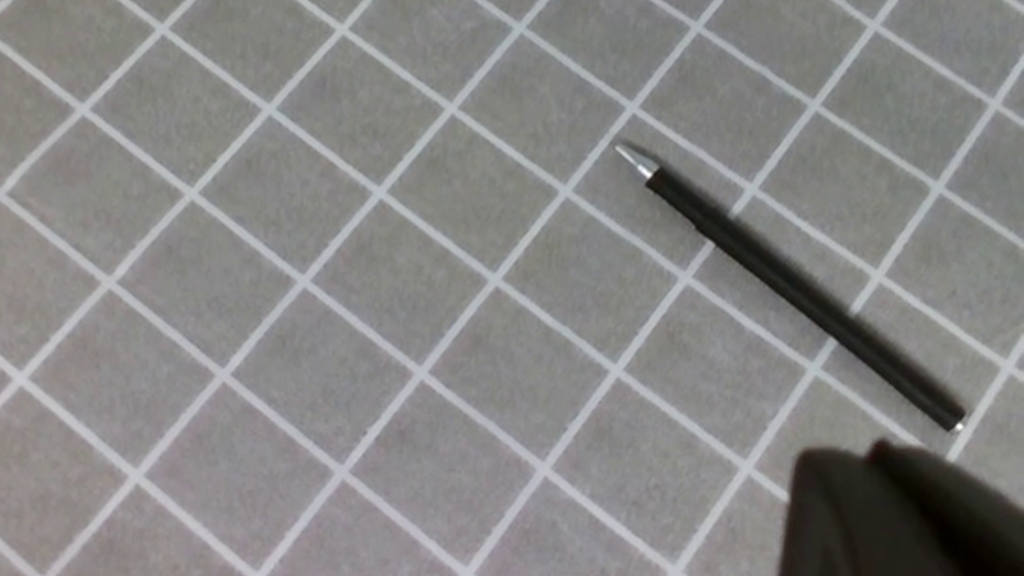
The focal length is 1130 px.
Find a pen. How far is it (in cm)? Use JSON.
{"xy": [709, 218], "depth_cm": 42.9}
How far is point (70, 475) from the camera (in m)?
0.391
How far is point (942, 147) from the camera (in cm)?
45.0
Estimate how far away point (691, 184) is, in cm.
43.9
